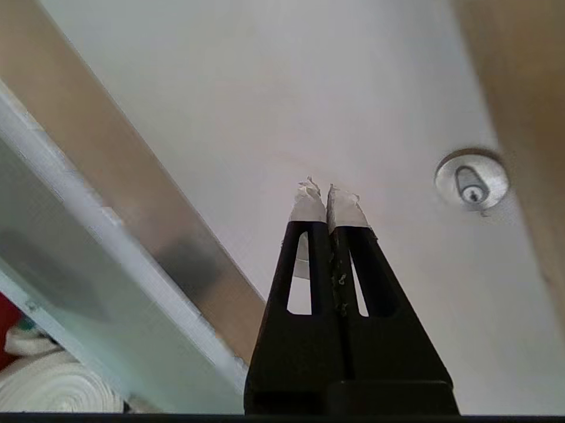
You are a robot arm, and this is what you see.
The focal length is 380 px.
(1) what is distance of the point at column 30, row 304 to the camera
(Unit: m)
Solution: 0.564
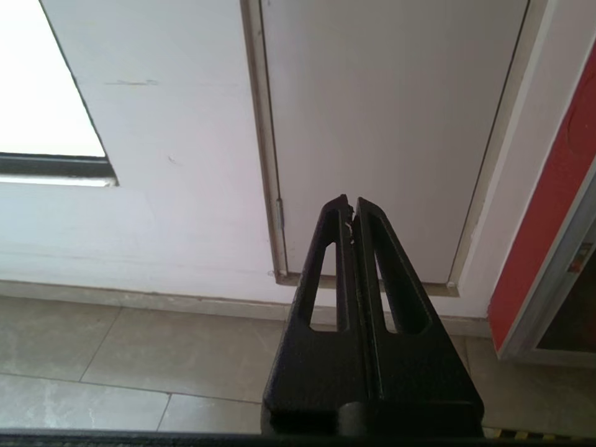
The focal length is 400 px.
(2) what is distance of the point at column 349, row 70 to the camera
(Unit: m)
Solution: 0.850
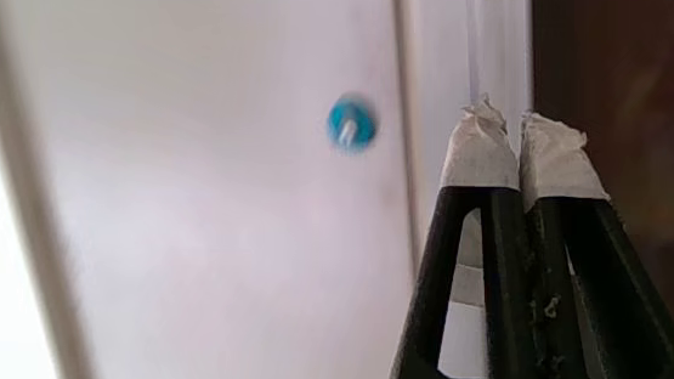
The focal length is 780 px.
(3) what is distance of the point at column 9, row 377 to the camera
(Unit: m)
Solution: 1.181
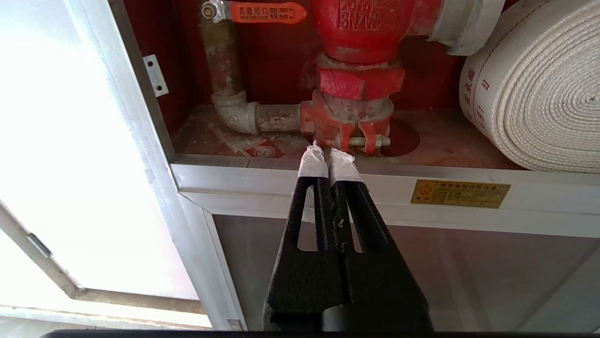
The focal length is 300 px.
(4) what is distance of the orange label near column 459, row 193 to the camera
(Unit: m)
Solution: 0.313
